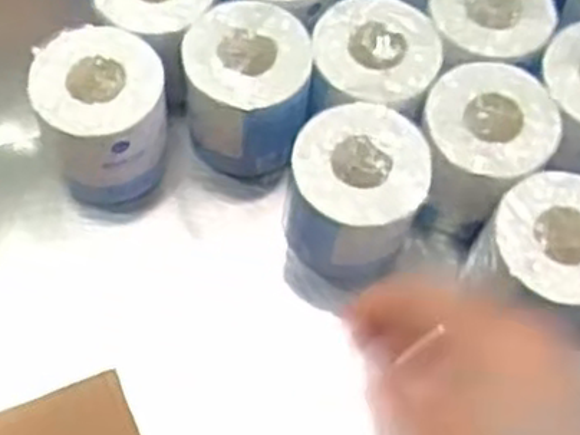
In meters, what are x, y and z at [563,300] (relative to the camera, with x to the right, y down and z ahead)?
(0.187, 0.057, 0.690)

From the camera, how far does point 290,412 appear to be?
83.6 centimetres

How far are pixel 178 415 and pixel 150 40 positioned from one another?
1.050ft

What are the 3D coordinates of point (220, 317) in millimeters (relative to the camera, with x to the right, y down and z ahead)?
(-60, 86, 854)

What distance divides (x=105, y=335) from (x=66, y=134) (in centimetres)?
21.5

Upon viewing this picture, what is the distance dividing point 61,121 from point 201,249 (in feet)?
0.60

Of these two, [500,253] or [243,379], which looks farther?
[243,379]

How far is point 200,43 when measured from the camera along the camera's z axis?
0.76 meters

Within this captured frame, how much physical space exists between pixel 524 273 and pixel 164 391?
334 mm

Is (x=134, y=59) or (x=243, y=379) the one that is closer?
(x=134, y=59)

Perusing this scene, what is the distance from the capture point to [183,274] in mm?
854

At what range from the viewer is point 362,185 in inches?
28.16

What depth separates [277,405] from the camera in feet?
2.76

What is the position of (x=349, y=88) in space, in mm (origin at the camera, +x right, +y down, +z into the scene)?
(45, -98, 753)

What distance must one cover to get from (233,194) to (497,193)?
0.22 metres

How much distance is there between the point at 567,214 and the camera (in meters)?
0.72

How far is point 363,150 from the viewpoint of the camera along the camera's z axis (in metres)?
0.72

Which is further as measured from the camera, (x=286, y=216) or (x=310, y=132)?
(x=286, y=216)

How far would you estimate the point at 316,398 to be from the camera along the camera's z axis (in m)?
0.83

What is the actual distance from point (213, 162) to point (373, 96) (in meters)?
0.16

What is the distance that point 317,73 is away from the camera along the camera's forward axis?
763 millimetres
